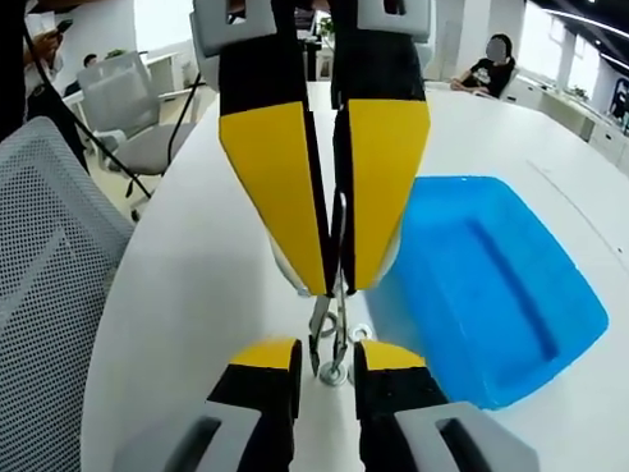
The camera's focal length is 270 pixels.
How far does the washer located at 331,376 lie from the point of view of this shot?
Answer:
5.6 in.
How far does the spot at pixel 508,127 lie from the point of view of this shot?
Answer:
18.9 in.
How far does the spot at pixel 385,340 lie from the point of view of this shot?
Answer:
6.2 in.
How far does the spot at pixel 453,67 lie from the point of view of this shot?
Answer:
136.5 in.
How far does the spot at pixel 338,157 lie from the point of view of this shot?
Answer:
2.7 in.
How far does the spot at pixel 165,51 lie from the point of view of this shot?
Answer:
127.1 in.
